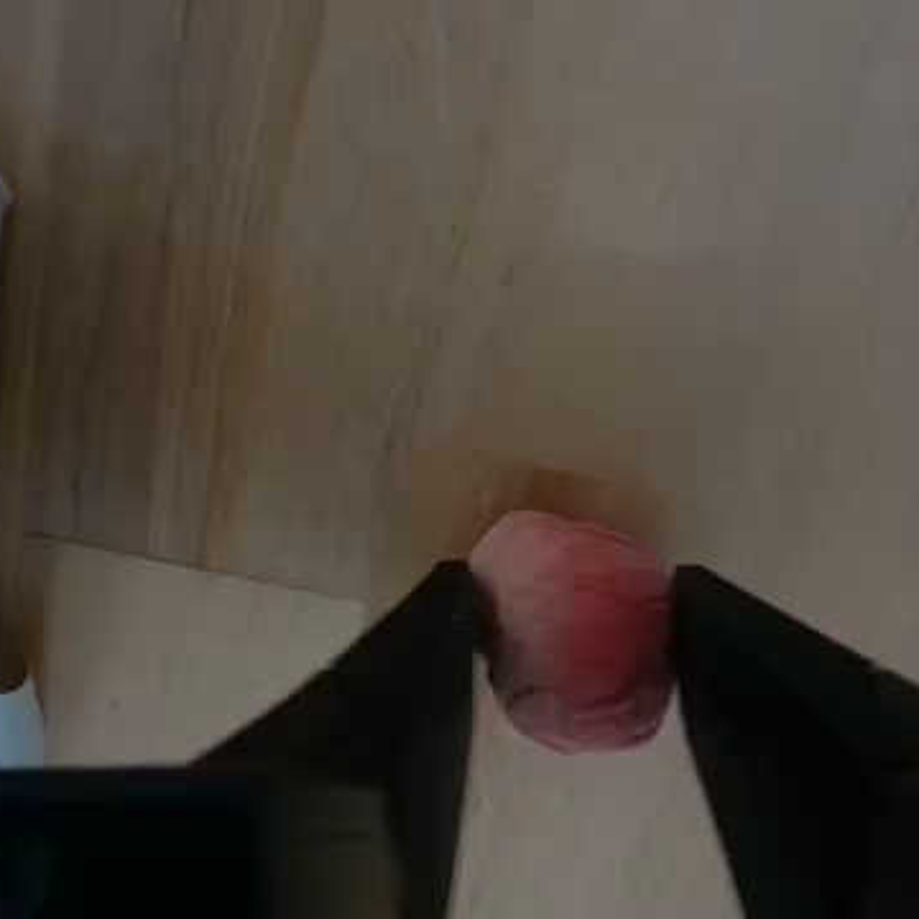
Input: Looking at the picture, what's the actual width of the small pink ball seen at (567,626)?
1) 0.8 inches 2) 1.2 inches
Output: 1
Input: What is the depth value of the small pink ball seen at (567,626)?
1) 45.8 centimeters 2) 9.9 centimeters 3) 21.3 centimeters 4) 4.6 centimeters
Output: 2
